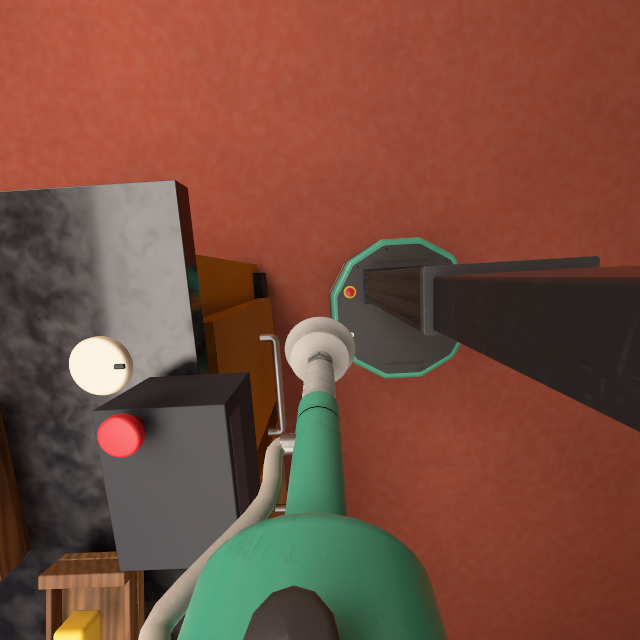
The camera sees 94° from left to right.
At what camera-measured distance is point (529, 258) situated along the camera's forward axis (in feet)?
4.433

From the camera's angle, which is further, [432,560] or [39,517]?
[432,560]

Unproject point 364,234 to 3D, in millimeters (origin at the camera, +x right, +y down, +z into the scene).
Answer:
(201, -386, 1343)

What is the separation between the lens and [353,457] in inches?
59.30

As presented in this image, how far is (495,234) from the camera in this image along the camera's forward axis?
1337 millimetres

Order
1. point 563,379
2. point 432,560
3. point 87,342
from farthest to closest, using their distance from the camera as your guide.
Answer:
point 432,560
point 87,342
point 563,379

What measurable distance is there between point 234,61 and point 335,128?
0.498 m

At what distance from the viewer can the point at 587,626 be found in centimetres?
164.1

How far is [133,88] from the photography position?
4.149ft

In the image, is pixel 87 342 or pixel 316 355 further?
pixel 87 342

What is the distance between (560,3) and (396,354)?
5.130 feet

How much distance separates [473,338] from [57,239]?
59.3cm

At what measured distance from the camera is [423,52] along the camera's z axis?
1.232 metres

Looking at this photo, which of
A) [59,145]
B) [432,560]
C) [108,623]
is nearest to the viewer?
[108,623]

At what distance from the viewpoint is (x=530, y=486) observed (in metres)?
1.519

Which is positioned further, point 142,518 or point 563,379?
point 142,518

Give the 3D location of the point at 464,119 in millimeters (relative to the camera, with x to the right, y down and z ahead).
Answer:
(616, -854, 1268)

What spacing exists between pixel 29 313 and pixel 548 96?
1.864 metres

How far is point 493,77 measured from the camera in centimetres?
124.3

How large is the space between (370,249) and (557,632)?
2.353m

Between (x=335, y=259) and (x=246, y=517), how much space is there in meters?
1.324

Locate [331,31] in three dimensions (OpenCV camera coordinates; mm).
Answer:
(47, -1187, 1225)

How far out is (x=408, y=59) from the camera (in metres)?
1.237
